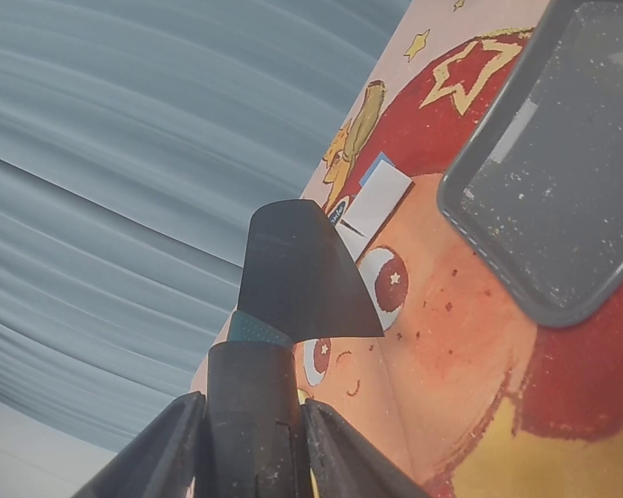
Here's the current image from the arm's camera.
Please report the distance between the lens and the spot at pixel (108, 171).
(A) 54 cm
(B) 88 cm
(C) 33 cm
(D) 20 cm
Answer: B
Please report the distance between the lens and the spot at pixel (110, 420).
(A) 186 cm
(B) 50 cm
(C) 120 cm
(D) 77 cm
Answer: A
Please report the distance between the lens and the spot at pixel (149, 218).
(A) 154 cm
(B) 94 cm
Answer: B
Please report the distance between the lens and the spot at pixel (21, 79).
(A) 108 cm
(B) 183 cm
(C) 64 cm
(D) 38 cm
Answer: C
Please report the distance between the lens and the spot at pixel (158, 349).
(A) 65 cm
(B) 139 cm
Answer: B
